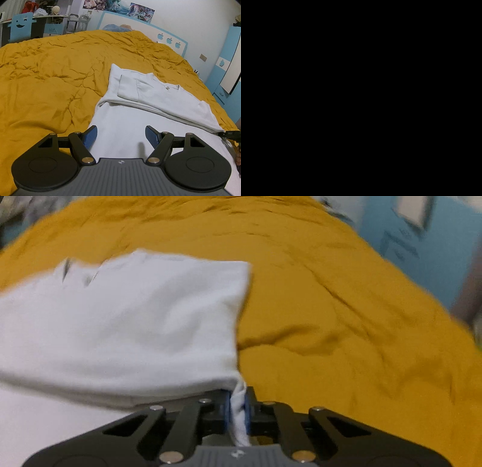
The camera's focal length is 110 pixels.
distance from camera to pixel (x=198, y=44) ... 1.384 m.
closer one (pixel (x=70, y=72), pixel (x=116, y=62)) ... Pixel (x=70, y=72).
depth reading for the yellow bedcover at (x=52, y=67) ... 0.284 m.
range to pixel (x=177, y=19) ... 1.279 m.
pixel (x=38, y=91) to the yellow bedcover at (x=52, y=67) straight line ... 0.137 m.
deeper of pixel (x=38, y=91) and pixel (x=128, y=61) ... Pixel (x=128, y=61).
